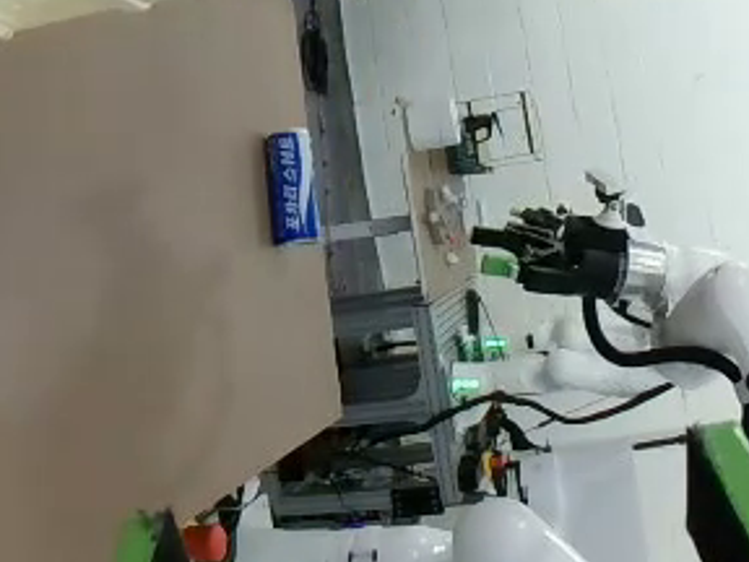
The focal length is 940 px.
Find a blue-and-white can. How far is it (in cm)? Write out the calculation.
Pixel: (292, 180)
Endpoints: (285, 130), (297, 244)
Size in pixels = √((297 - 285)² + (244 - 130)²) = 115 px
Actual size ≈ 13.5 cm
Depth = focal length · actual size / size in pixels = 940 · 13.5 / 115 = 110.3 cm
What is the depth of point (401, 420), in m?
3.110
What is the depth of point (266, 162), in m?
1.072
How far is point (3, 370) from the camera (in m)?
0.549
